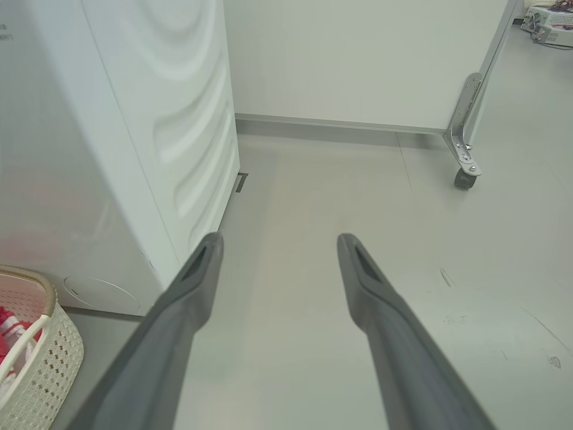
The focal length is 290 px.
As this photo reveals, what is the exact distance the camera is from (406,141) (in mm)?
944

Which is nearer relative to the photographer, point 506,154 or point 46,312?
point 46,312

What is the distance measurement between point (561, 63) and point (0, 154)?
8.176 feet

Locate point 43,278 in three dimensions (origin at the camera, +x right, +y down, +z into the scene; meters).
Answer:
(-0.320, 0.082, 0.351)

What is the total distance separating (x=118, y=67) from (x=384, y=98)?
694 mm

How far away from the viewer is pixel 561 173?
838mm

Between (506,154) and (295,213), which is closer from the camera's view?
(295,213)

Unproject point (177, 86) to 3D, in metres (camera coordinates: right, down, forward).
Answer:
(-0.141, -0.165, 0.378)

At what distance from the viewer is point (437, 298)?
20.57 inches

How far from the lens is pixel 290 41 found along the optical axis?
72.8 cm

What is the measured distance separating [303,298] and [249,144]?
0.57 metres

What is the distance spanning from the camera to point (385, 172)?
0.82 metres

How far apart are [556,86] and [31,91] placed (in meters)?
1.94

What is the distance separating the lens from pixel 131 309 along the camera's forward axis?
1.377 feet

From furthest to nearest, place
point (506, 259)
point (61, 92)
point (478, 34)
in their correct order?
point (478, 34) > point (506, 259) > point (61, 92)

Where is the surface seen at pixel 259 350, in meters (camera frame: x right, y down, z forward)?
(-0.043, 0.211, 0.439)

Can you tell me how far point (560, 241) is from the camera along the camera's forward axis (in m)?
0.64

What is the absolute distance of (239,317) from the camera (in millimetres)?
479

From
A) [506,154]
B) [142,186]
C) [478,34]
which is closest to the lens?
[142,186]

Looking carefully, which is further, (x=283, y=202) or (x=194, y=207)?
(x=283, y=202)

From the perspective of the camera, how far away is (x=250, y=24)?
712 mm

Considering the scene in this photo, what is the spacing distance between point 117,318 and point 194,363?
0.529ft

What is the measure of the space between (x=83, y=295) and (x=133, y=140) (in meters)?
0.27
